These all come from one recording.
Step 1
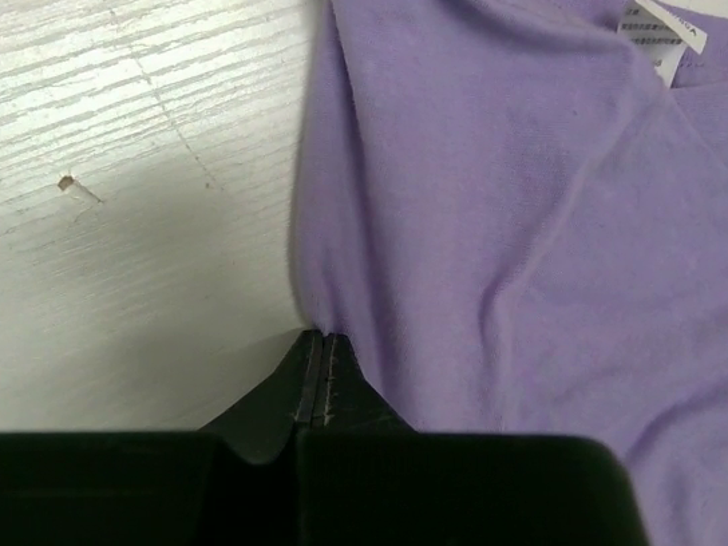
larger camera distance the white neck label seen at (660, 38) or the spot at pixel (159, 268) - the white neck label seen at (660, 38)
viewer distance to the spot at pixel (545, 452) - 0.034 metres
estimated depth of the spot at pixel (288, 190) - 0.134 metres
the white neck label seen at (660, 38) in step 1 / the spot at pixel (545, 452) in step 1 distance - 0.165 metres
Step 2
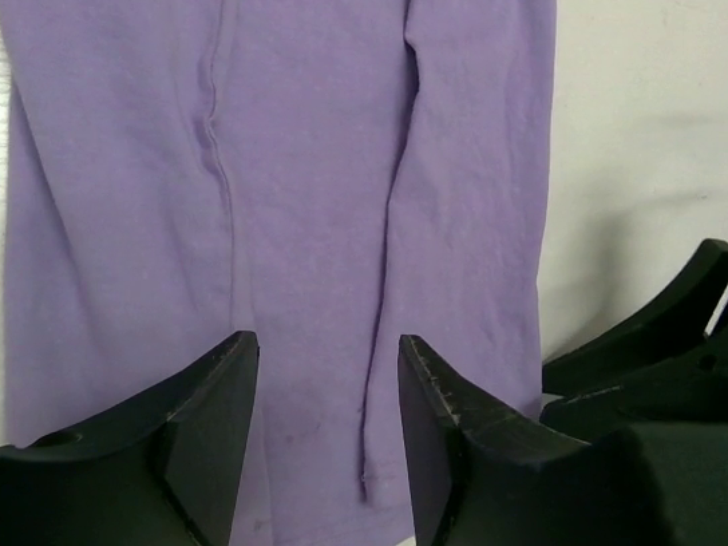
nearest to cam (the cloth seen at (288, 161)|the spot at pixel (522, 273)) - the cloth seen at (288, 161)
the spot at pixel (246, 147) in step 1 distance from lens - 0.128 metres
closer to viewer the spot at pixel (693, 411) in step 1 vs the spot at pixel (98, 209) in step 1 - the spot at pixel (98, 209) in step 1
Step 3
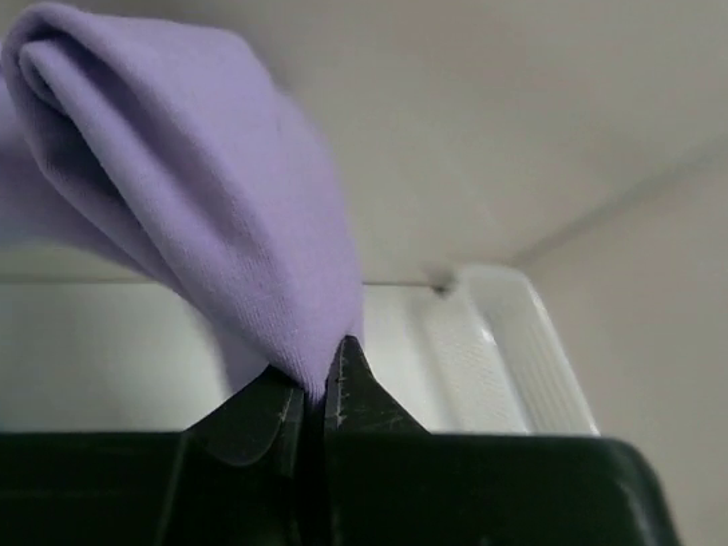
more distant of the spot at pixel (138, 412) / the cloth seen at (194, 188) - the spot at pixel (138, 412)
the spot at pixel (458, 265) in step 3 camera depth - 0.800 metres
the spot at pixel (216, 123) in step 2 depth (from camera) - 0.207 metres
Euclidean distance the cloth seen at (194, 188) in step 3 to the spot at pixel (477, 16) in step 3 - 0.310 metres
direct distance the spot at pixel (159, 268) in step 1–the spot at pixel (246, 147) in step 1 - 0.036 metres
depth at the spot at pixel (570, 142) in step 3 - 0.571 metres
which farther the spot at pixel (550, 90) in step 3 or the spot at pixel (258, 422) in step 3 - the spot at pixel (550, 90) in step 3
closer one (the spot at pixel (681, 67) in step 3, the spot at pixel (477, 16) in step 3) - the spot at pixel (477, 16) in step 3
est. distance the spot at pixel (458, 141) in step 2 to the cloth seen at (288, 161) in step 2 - 0.094 metres
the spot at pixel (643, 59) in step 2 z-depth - 0.346 metres
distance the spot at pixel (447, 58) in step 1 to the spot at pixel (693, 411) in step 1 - 0.164 metres
